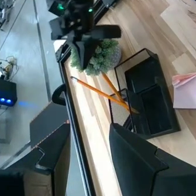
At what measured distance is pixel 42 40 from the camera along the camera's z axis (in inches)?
130.18

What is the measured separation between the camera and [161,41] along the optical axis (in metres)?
0.521

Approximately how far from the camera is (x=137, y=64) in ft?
1.810

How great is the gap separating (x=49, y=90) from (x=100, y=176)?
2.326 meters

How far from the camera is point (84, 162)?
609mm

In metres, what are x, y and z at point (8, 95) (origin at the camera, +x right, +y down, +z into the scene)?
(-1.743, -0.058, 3.487)

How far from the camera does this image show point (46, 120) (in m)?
2.599

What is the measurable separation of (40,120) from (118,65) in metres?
2.365

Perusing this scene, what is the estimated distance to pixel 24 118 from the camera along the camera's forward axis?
3147 mm

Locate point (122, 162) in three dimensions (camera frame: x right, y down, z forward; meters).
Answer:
(0.011, 0.029, 0.086)

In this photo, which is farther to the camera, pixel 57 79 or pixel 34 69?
pixel 34 69

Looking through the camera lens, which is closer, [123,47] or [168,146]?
[168,146]

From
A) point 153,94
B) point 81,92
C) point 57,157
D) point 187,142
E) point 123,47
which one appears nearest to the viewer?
point 57,157

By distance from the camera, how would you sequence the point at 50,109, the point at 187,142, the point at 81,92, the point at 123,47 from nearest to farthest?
the point at 187,142, the point at 123,47, the point at 81,92, the point at 50,109

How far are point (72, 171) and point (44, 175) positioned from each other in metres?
2.022

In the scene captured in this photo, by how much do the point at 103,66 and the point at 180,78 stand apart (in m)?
0.208

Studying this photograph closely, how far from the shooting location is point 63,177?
7.7 centimetres

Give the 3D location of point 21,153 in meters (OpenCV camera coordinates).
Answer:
(-1.233, 0.894, 2.910)

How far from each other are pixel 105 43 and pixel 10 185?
1.741ft

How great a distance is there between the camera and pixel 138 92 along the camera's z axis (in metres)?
0.518

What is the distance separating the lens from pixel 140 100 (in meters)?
0.499

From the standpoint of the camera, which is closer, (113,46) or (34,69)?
(113,46)

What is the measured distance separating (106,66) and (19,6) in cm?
534.7
